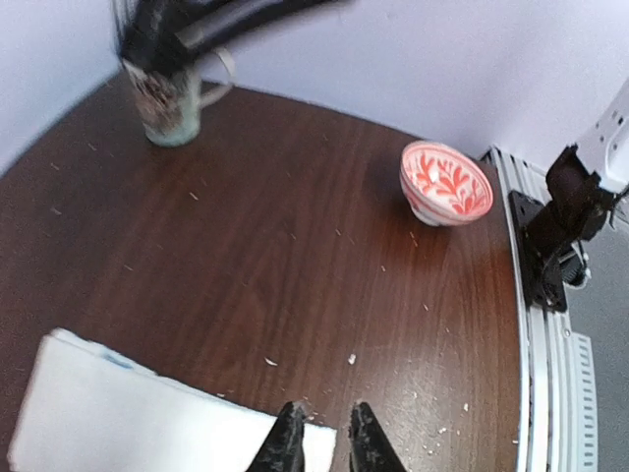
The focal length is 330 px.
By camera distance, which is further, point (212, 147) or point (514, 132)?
point (514, 132)

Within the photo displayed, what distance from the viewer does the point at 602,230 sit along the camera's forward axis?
1.529 ft

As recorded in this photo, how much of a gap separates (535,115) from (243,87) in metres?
0.500

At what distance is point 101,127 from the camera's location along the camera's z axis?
1.255 ft

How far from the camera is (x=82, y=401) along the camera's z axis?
0.187m

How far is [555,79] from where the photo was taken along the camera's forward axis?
399 millimetres

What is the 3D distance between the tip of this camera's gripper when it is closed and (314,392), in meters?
0.169

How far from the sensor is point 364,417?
8.0 centimetres

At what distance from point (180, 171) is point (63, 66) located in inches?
13.50

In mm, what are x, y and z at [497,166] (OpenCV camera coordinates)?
(295, -134, 494)

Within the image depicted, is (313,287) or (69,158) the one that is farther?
(69,158)

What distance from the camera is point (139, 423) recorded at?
0.195 metres

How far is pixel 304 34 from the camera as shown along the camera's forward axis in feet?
1.472

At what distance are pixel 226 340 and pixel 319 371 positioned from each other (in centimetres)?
8.2

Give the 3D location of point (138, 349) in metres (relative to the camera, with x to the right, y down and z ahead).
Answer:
(-0.154, 0.086, 0.238)

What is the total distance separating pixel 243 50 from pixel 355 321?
47.4cm

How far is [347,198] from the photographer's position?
379 millimetres

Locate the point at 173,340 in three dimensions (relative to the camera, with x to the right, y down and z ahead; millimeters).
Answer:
(-125, 79, 250)

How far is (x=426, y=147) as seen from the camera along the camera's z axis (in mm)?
373

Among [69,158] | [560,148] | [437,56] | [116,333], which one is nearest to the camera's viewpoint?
[116,333]

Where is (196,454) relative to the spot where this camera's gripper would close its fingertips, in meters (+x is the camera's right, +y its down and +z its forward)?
(-0.093, 0.099, 0.103)

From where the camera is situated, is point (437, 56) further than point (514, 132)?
No

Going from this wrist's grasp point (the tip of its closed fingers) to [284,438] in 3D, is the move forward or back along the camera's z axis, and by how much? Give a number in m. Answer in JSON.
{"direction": "back", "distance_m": 0.022}

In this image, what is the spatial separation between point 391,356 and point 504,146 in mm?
464

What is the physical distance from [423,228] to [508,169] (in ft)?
0.863

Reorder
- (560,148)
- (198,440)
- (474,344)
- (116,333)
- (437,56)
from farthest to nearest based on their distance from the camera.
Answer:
(560,148) → (437,56) → (474,344) → (116,333) → (198,440)

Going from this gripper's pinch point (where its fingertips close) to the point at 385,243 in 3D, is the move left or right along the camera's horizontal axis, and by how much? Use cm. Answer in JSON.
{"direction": "right", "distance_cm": 6.7}
